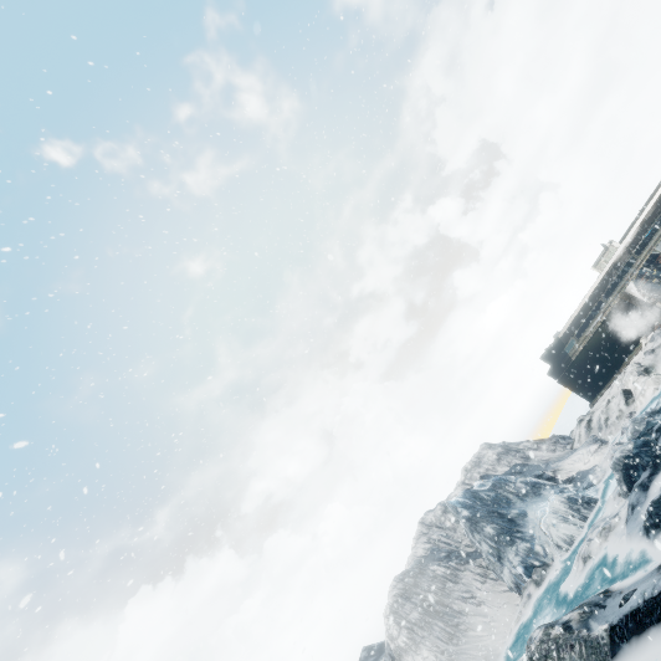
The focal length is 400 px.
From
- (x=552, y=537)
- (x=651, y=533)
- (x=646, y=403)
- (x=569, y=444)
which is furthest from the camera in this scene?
(x=569, y=444)

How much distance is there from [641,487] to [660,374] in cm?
1056

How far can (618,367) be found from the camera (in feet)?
92.4

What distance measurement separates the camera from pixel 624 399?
2329 centimetres

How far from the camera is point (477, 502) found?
2588 centimetres

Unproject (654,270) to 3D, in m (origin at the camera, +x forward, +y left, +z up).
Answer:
(30.41, -25.75, 4.80)

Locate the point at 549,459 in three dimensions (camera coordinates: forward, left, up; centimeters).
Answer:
(2769, -1551, -898)

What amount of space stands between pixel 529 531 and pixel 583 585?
23.6ft

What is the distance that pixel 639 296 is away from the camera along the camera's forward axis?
25692mm

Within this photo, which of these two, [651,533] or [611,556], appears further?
[611,556]

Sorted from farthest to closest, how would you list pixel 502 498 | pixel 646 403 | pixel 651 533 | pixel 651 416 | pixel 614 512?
1. pixel 502 498
2. pixel 646 403
3. pixel 651 416
4. pixel 614 512
5. pixel 651 533

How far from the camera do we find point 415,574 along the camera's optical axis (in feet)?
79.7

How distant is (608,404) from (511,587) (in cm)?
1256

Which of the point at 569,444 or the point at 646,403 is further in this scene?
the point at 569,444

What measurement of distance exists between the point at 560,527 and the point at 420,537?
38.8 ft

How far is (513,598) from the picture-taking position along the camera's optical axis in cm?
2019

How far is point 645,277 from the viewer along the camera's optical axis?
1216 inches

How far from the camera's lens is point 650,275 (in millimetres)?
31856

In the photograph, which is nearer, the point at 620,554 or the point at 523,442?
the point at 620,554

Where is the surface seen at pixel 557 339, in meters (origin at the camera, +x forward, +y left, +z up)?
(33.25, -19.47, -0.75)

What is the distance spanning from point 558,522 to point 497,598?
5.60 metres

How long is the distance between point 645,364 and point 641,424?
8.80 meters

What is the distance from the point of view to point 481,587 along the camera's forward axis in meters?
22.0
